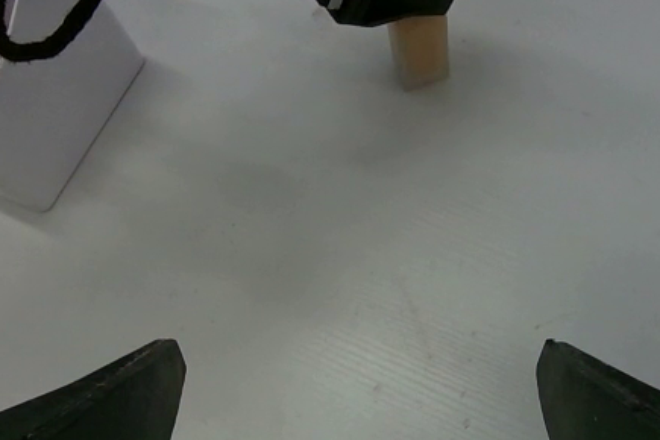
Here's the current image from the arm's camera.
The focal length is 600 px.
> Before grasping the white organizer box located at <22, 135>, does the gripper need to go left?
yes
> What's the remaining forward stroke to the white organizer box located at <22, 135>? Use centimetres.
22.1 centimetres forward.
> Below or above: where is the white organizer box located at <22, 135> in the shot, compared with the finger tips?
Above.
